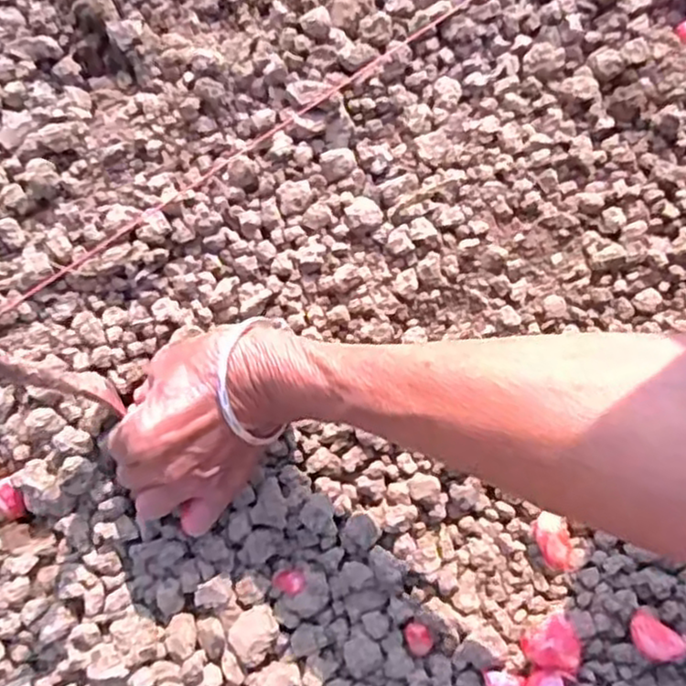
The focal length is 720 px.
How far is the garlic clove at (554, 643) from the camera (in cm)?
40.9
